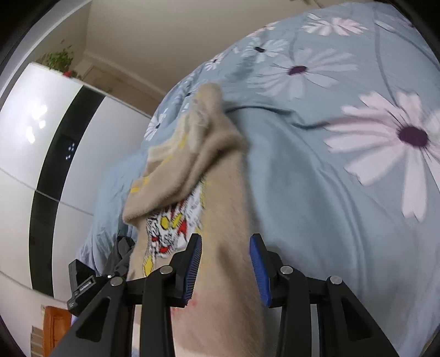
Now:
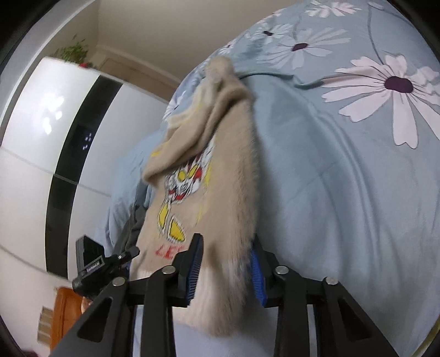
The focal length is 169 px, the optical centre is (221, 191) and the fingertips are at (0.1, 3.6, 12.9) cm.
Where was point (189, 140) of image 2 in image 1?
[171, 187]
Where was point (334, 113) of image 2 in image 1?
[339, 167]
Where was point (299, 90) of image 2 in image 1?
[298, 131]
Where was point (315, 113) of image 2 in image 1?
[318, 166]
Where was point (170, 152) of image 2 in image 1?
[151, 195]
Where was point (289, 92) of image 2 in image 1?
[288, 136]
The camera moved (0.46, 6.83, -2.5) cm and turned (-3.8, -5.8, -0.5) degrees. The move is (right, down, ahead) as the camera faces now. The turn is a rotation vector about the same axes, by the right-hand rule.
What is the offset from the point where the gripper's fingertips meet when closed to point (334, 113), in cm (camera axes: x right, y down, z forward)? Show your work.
Same point in image 1: (339, 167)
Lens distortion: too large to triangulate
Estimated depth ≈ 16.9 cm
Right of the camera ≈ 14.9 cm
Down from the camera ≈ -10.5 cm
From the fingertips = (right, down, depth) - fingertips = (14.9, -10.5, 16.9) - (0.1, 3.6, 12.9) = (14.8, -14.1, 4.0) cm
If I closed now, would that point be between the fingertips? no
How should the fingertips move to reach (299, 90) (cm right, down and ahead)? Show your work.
Same point in image 1: (298, 131)
Lens distortion: too large to triangulate
Estimated depth ≈ 22.7 cm
Right of the camera ≈ 13.2 cm
Down from the camera ≈ -17.3 cm
From the fingertips = (right, down, depth) - fingertips = (13.2, -17.3, 22.7) - (0.1, 3.6, 12.9) = (13.1, -20.9, 9.8) cm
If I closed now, would that point be between the fingertips? no
